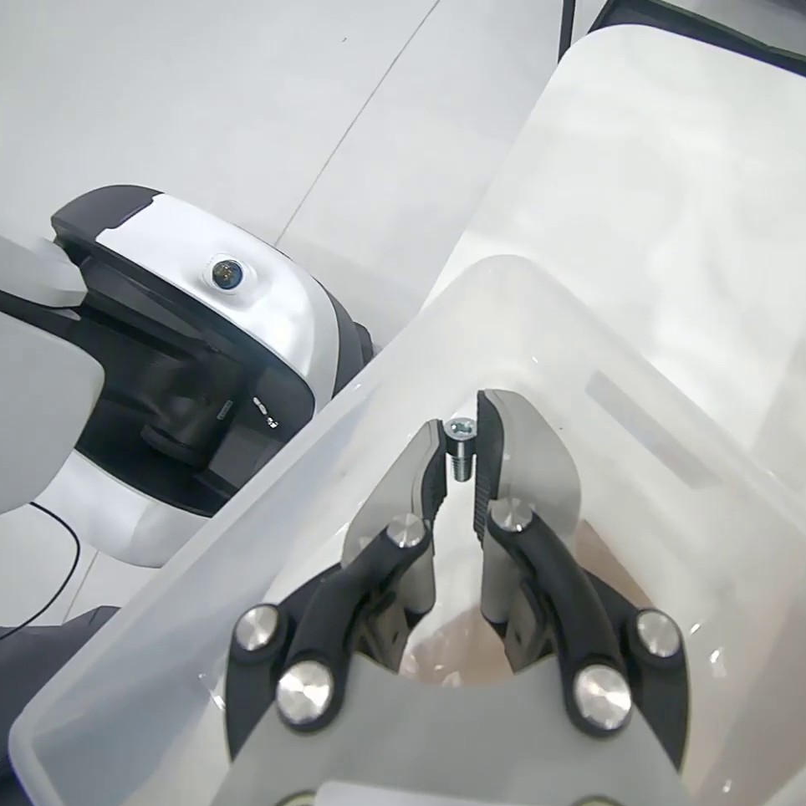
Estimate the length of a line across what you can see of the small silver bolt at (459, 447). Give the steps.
Actual size ≈ 2.0 cm
Edges: (459, 415), (459, 482)
Apparent size = 482 - 415 = 67 px
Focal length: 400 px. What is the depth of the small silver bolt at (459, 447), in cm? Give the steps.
Distance = focal length * actual size / apparent size = 400 * 2.0 / 67 = 11.9 cm
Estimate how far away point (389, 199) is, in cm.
109.8
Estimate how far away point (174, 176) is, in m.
1.177
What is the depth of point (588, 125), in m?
0.252
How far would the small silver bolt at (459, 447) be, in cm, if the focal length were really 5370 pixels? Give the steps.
Distance = focal length * actual size / apparent size = 5370 * 2.0 / 67 = 160.3 cm
